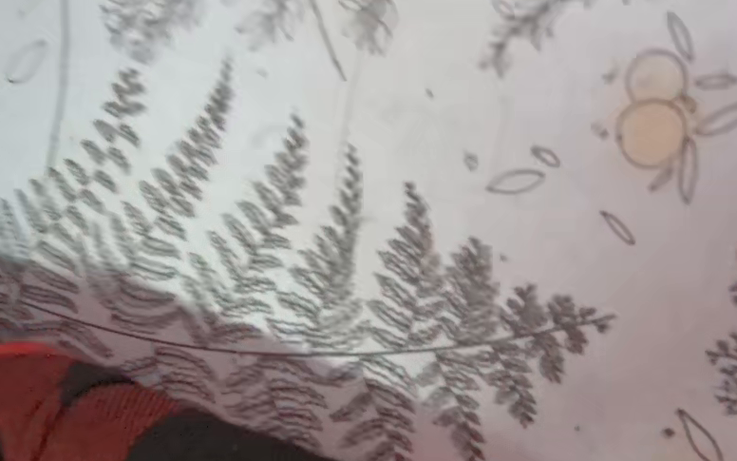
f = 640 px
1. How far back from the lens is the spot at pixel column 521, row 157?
approximately 106 mm
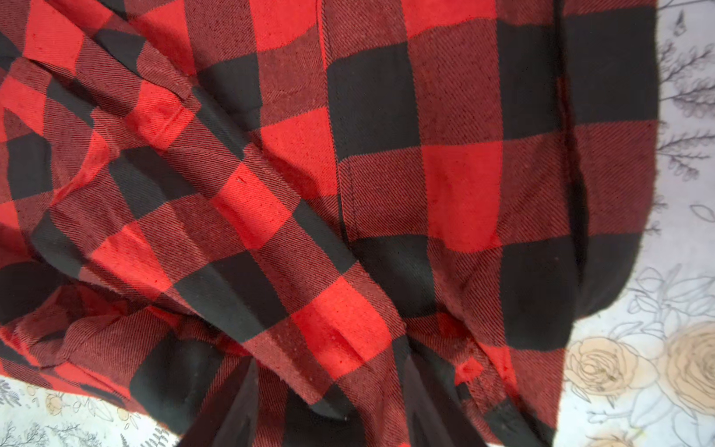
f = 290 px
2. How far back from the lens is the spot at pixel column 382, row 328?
approximately 144 mm
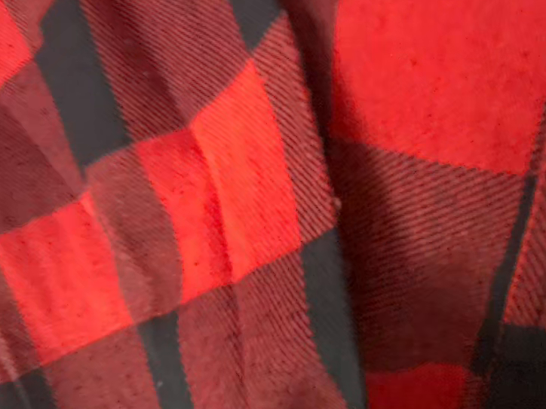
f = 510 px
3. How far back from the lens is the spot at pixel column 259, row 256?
approximately 97 mm
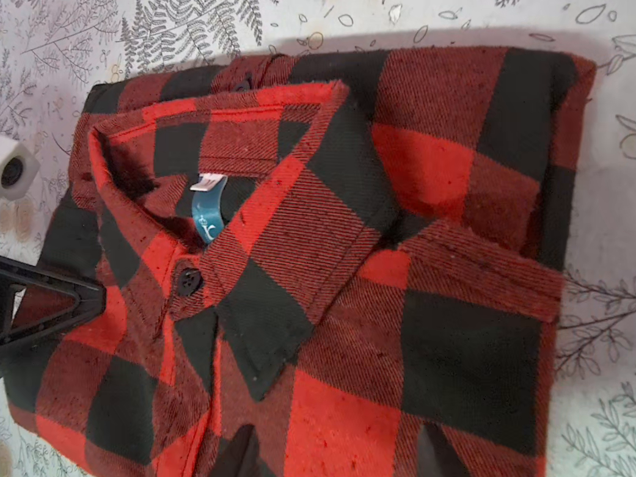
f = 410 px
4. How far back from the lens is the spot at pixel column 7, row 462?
approximately 378 mm
